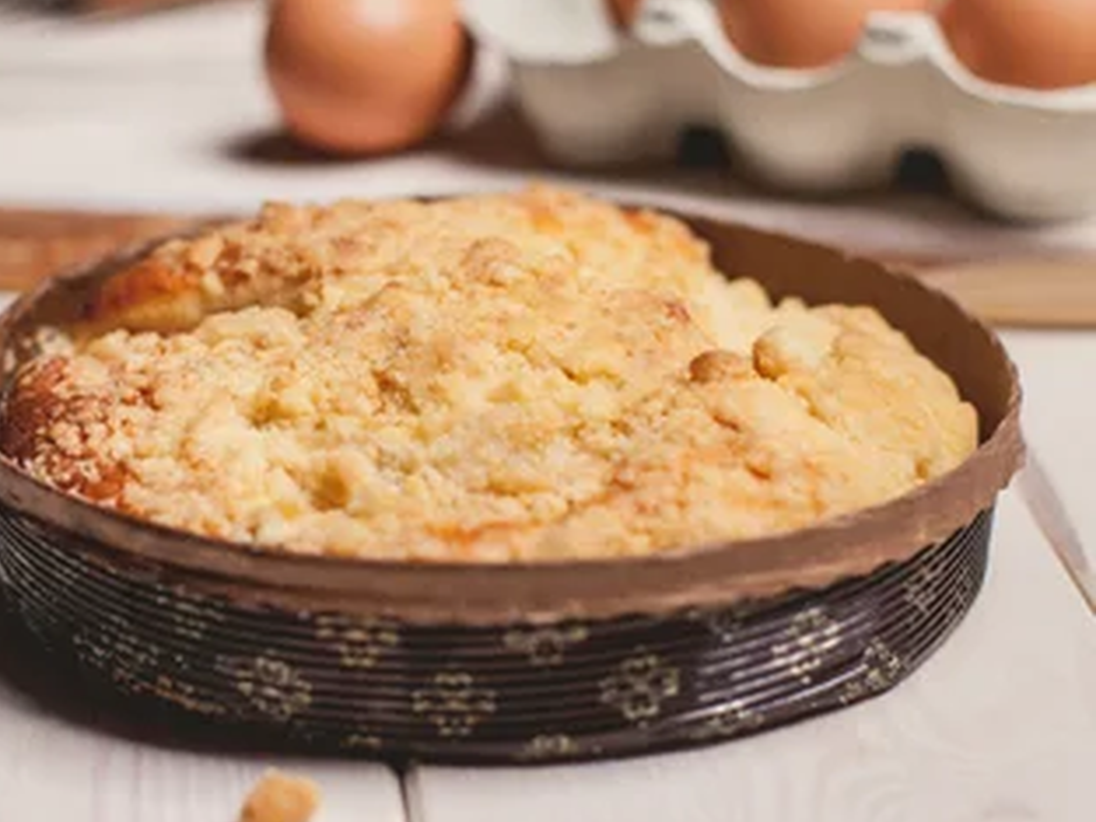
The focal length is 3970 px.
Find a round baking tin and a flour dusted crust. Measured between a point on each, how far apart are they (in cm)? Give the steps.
Round baking tin: at (505, 617), depth ≈ 63.7 cm
Flour dusted crust: at (470, 390), depth ≈ 69.3 cm
Gap across the image ≈ 3.6 cm
Depth gap = 69.3 - 63.7 = 5.6 cm
Straight-line distance = sqrt(gap across the image^2 + depth gap^2) = sqrt(3.6^2 + 5.6^2) = 6.7 cm
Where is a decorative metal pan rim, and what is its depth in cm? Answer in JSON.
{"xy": [537, 582], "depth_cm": 63.4}
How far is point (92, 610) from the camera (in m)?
0.68
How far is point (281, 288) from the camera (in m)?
0.75
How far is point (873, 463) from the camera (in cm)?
68.1
